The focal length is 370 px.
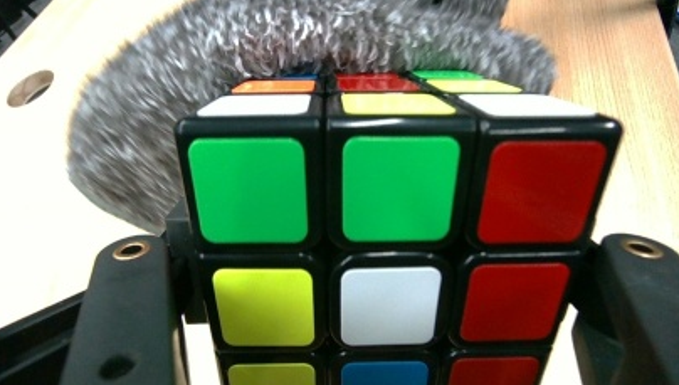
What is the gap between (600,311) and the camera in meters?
0.067

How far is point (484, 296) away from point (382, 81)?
4.7 centimetres

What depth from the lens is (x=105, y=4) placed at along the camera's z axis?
16.00 inches

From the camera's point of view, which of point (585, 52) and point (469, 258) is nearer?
point (469, 258)

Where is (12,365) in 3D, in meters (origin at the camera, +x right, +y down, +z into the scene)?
(-0.055, 0.029, 0.061)

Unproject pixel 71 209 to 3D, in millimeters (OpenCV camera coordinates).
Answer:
(-190, 12, 255)

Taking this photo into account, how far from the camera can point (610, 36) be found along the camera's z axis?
23.5cm

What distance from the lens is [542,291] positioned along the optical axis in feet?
0.221

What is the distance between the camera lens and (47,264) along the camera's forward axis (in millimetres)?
235

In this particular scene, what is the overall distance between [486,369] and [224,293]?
5.5 cm

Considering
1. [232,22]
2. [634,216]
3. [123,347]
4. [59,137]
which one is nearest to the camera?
[123,347]

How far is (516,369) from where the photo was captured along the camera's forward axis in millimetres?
75

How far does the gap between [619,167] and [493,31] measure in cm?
14.4

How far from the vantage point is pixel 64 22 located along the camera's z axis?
0.404 metres

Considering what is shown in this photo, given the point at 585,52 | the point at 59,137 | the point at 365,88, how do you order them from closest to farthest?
the point at 365,88, the point at 585,52, the point at 59,137

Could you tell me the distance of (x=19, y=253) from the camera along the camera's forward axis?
0.246 meters

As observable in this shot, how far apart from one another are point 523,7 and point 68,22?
1.524 feet

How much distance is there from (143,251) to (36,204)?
269 millimetres

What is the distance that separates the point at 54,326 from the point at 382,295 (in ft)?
0.198

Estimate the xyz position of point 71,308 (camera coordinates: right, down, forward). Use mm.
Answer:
(-51, 22, 68)

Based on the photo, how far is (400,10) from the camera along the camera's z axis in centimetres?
9.0

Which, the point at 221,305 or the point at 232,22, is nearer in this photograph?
the point at 221,305
